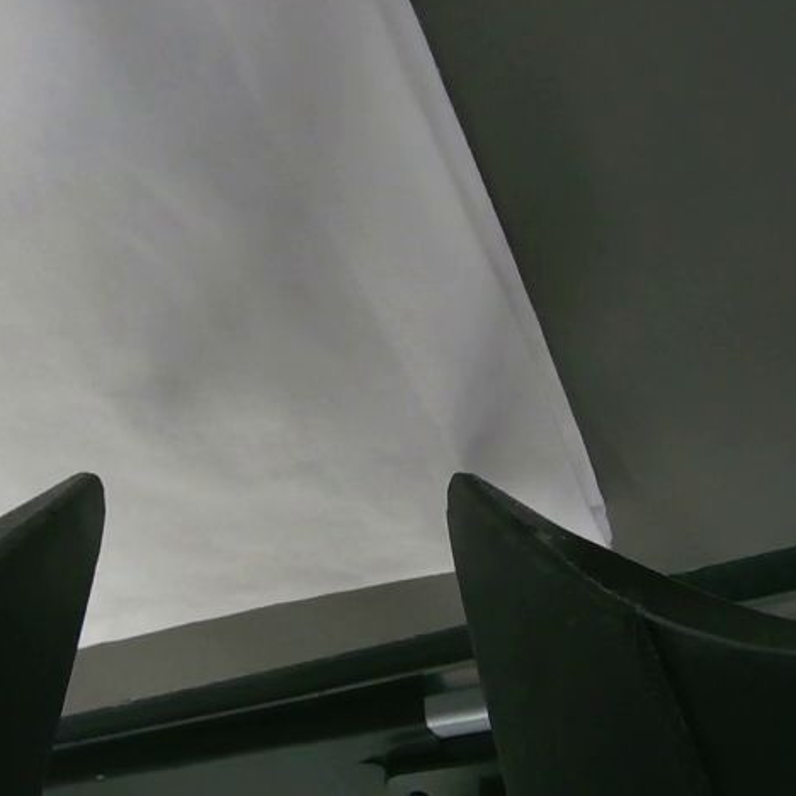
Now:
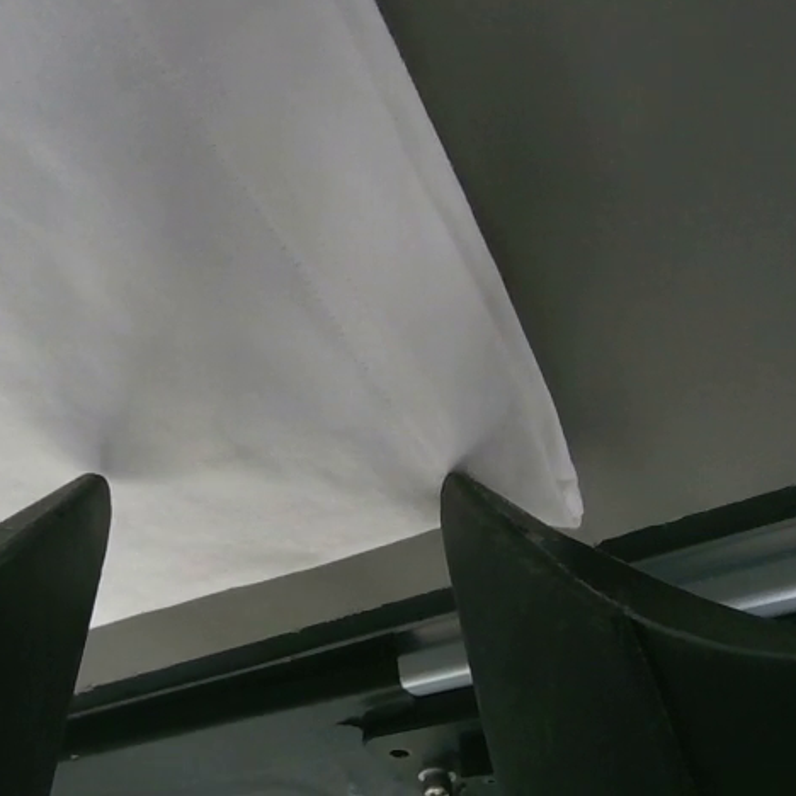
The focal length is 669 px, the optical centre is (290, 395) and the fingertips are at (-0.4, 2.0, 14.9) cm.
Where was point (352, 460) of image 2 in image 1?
[400, 485]
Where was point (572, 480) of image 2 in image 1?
[600, 507]
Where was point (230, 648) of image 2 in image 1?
[270, 669]
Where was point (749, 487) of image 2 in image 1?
[763, 543]
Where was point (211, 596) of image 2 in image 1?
[259, 609]
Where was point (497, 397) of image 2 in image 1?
[527, 420]
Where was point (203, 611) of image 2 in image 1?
[250, 625]
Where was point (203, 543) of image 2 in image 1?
[258, 553]
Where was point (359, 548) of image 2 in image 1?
[399, 575]
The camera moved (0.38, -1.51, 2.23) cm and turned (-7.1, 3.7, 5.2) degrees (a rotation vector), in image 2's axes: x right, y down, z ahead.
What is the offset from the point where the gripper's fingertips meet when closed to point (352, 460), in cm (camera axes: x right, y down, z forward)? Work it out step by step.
Match in image 1: (400, 485)
Lens distortion: small
Corrected for the turn = (400, 485) rotated by (7.1, -3.7, -5.2) degrees = (359, 393)
Disparity in y = 393 - 460 = -67 px
Pixels from centre = 393 - 395 = -2 px
Depth = (focal length · move down - pixels from centre · move ahead) / disparity = (669 · (-1.51) - (-2) · 2.23) / (-67) = (-1010.19 - (-4.46)) / (-67) = -1005.73 / (-67) = 15.0 cm
Right of the camera = (x - centre x) · depth / focal length = (352 - 290) · 15.0 / 669 = 1.4 cm
Down from the camera = (y - centre y) · depth / focal length = (460 - 395) · 15.0 / 669 = 1.5 cm
From the fingertips = (right, down, depth) - fingertips = (1.4, 1.5, 15.0) - (-0.4, 2.0, 14.9) = (1.8, -0.5, 0.1) cm
Would closing now pinch that exact spot? maybe
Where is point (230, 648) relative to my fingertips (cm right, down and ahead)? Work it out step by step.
Match in image 1: (270, 669)
Lens distortion: small
Corrected for the turn = (270, 669) rotated by (7.1, -3.7, -5.2) degrees = (249, 580)
Disparity in y = 580 - 648 = -68 px
Pixels from centre = 580 - 395 = 185 px
Depth = (focal length · move down - pixels from centre · move ahead) / disparity = (669 · (-1.51) - 185 · 2.23) / (-68) = (-1010.19 - 412.55) / (-68) = -1422.74 / (-68) = 20.9 cm
Right of the camera = (x - centre x) · depth / focal length = (230 - 290) · 20.9 / 669 = -1.9 cm
Down from the camera = (y - centre y) · depth / focal length = (648 - 395) · 20.9 / 669 = 7.9 cm
From the fingertips = (right, down, depth) - fingertips = (-1.9, 7.9, 20.9) - (-0.4, 2.0, 14.9) = (-1.5, 5.9, 6.0) cm
Would closing now pinch that exact spot? no
